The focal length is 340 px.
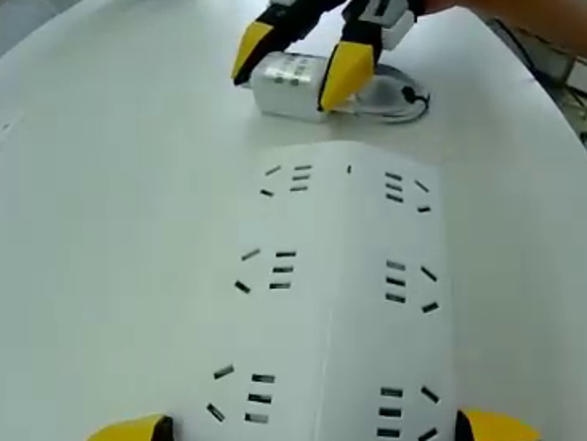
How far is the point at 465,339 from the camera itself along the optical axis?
0.127 meters

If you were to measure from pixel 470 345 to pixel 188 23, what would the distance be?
1.548 ft

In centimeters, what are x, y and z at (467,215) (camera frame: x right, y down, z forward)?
(9.5, -0.5, 16.9)

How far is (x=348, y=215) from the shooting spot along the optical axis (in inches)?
5.12

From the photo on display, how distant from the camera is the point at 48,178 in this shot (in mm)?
211

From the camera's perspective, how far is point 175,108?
246mm

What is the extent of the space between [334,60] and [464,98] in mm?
129

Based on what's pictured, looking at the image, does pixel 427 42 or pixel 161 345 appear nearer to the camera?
pixel 161 345

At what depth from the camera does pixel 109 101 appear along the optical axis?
0.884ft

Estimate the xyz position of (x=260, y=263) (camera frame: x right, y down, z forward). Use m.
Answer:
(-0.012, 0.016, 0.125)

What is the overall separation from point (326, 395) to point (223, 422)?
0.032 meters

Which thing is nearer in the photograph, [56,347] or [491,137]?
[56,347]

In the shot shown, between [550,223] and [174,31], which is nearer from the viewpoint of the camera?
[550,223]

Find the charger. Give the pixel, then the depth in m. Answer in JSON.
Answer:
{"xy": [291, 87], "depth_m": 0.199}

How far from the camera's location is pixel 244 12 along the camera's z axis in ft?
1.305

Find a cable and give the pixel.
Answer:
(404, 101)

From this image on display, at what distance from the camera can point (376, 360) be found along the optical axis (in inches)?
3.81

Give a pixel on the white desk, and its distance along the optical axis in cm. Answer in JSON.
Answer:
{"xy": [64, 230], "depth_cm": 17.7}

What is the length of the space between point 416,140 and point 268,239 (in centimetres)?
13.3

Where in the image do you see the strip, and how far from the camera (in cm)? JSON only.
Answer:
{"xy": [329, 358], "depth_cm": 9.7}

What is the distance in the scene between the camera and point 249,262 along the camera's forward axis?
0.415 ft
